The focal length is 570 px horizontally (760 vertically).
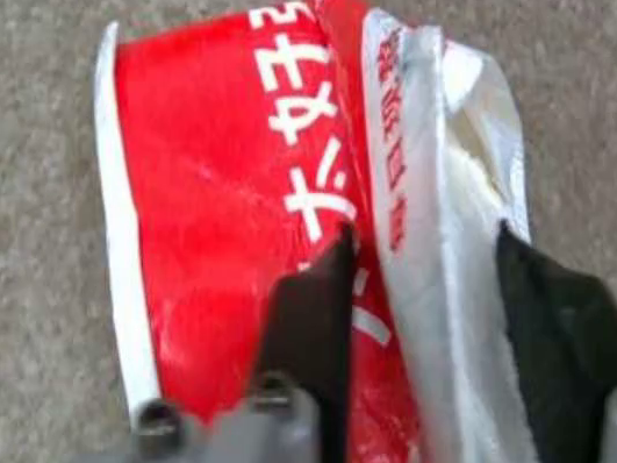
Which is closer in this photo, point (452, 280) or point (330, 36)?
point (452, 280)

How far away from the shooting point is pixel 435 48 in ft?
0.40

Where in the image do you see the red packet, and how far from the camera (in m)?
(217, 207), 0.134 m

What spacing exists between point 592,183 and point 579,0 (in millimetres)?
47

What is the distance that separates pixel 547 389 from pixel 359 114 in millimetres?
64

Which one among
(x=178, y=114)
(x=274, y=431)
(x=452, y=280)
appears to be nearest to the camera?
(x=274, y=431)

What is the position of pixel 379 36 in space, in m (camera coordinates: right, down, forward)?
(0.017, -0.033, 0.131)

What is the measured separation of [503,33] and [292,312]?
0.11 metres

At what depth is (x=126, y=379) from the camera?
0.422ft

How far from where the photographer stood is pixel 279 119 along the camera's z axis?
5.42 inches

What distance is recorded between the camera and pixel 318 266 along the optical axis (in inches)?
4.26

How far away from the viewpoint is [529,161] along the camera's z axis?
15.2 centimetres

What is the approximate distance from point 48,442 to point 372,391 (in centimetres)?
7.3

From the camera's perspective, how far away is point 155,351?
0.416ft

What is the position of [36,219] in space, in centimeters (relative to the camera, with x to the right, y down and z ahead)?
(-6.6, -0.2, 15.0)

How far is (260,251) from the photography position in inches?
5.13

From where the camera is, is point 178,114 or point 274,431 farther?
point 178,114

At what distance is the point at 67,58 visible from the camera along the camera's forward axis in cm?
16.4
